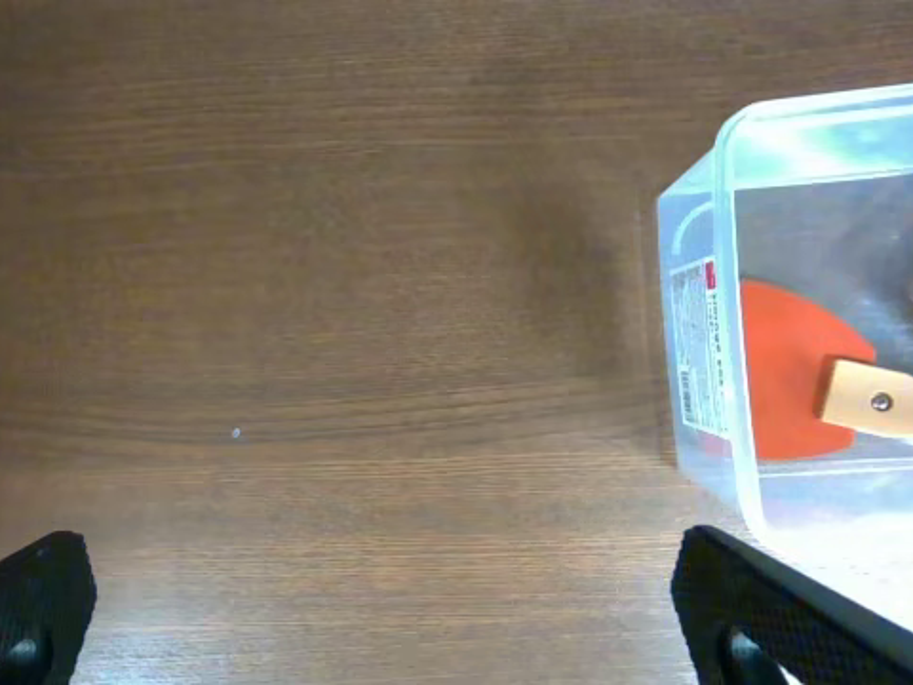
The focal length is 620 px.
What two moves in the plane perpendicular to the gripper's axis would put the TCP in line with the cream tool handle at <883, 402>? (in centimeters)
You'd move 26.2 cm right and 9.8 cm down.
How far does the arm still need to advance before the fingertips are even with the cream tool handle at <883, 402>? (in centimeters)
Roughly 20.7 cm ahead of the tips.
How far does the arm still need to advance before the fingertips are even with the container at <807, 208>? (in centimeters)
Roughly 27.0 cm ahead of the tips.
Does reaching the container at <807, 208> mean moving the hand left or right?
Right, judging by the image.
